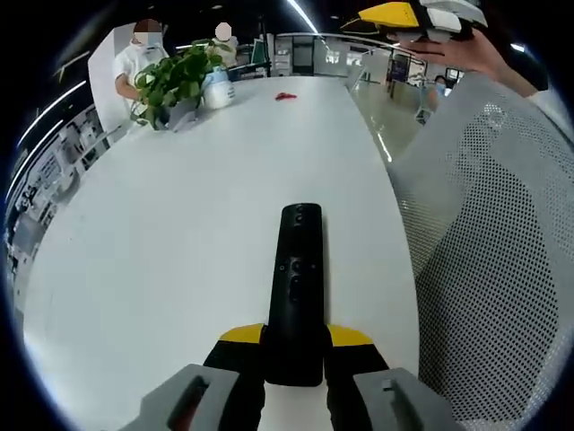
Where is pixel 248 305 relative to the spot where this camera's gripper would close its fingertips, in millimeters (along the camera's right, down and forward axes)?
(-35, 9, 11)

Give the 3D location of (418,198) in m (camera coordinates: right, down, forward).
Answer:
(0.142, -0.035, 0.186)

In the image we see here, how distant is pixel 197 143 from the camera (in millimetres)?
321

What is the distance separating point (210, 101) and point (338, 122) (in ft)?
1.374

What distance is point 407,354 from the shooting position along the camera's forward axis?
10.2cm

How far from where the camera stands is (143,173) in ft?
0.894

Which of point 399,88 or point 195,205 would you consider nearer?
point 195,205

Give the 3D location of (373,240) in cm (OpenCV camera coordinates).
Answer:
(7.2, 1.0, 16.8)

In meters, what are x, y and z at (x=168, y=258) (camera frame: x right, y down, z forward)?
(-0.132, 0.030, 0.161)

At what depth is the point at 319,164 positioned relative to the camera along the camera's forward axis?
0.806ft

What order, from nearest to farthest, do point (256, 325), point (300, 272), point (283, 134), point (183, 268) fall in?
point (256, 325) → point (300, 272) → point (183, 268) → point (283, 134)

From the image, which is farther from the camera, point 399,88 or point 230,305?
point 399,88

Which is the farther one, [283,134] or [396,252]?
[283,134]

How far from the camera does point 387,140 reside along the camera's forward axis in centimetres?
193.5

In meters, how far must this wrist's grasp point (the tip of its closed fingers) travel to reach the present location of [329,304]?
0.030

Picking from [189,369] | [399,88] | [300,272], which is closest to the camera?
[189,369]

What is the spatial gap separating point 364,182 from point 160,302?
0.261m

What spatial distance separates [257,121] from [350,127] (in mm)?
200

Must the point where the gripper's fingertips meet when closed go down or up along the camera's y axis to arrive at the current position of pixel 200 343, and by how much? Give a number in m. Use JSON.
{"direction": "down", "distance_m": 0.038}

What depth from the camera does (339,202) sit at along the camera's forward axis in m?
0.200

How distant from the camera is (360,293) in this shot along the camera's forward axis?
138 millimetres

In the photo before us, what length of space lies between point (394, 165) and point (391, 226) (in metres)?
0.111

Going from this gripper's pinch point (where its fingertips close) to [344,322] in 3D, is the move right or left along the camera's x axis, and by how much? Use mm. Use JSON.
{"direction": "right", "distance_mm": 38}

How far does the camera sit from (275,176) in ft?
0.759

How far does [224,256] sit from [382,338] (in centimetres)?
15.0

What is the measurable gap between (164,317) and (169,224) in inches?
4.40

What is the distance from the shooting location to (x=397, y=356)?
10.3 centimetres
